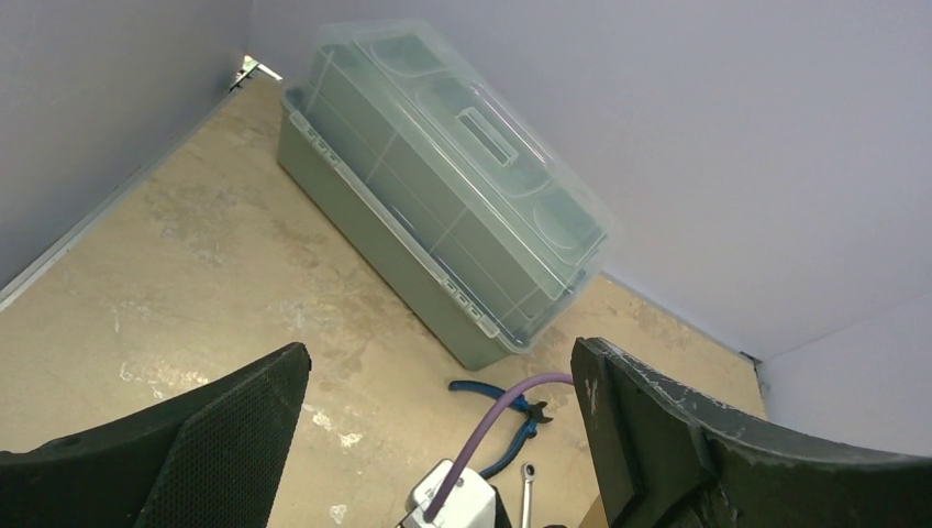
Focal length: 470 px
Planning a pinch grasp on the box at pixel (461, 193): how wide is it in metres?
About 0.260 m.
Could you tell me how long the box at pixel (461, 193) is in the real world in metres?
About 0.382 m.
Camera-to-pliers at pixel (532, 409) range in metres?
About 0.616 m.
